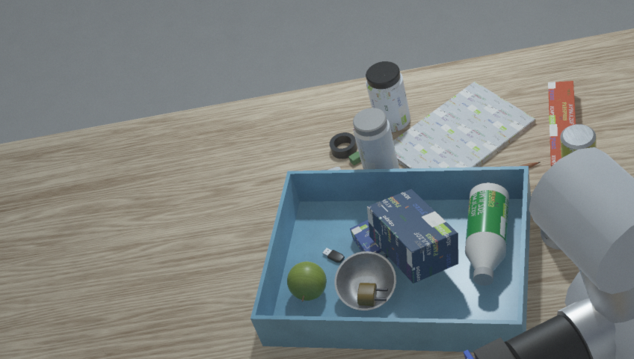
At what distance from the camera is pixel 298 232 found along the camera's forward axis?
5.579 feet

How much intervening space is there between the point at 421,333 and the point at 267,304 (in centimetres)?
25.3

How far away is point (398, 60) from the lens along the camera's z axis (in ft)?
10.300

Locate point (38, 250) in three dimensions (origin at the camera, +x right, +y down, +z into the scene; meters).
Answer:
(-0.501, 0.127, 1.807)

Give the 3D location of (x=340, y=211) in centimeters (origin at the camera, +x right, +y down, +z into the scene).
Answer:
(4.0, 5.4, 171.2)

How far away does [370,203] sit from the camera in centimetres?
171.1

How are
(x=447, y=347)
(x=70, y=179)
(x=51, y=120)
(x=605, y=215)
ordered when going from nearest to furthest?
(x=605, y=215) → (x=447, y=347) → (x=70, y=179) → (x=51, y=120)

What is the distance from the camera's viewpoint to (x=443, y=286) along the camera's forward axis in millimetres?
1561

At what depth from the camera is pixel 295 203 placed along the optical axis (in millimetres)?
1723

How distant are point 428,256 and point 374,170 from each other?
21.9cm

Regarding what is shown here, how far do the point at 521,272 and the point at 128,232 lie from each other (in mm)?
713

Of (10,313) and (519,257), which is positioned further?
(10,313)

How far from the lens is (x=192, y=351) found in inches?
62.31

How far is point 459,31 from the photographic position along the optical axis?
3.174 metres

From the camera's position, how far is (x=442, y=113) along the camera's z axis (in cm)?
180.9

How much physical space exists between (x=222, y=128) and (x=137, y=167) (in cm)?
17.8

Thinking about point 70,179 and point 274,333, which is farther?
point 70,179

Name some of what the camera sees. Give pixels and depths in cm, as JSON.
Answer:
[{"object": "box", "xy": [413, 235], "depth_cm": 150.5}, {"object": "plug", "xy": [368, 294], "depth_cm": 153.9}]
